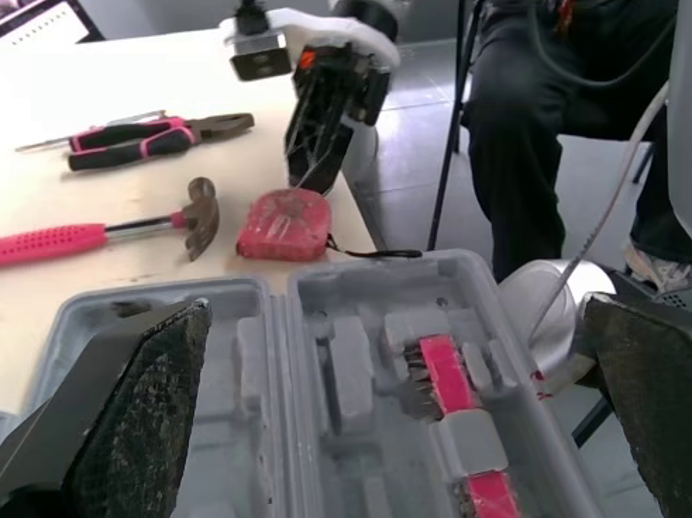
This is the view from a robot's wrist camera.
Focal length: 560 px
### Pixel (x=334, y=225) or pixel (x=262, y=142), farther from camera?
Pixel (x=262, y=142).

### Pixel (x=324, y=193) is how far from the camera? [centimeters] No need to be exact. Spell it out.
Thirty-nine centimetres.

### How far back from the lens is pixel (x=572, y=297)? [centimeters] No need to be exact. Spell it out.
Thirty-seven centimetres.

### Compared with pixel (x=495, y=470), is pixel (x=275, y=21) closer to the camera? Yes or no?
No.

